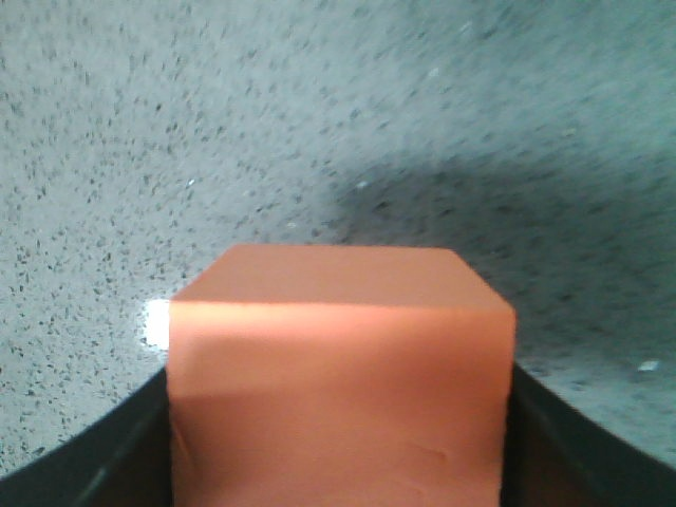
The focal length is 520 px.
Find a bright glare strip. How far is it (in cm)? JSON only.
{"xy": [155, 306], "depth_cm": 20.9}
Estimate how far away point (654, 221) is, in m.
0.18
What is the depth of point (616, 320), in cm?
18.5
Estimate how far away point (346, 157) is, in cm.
19.5
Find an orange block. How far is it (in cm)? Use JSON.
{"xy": [339, 375], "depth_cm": 9.3}
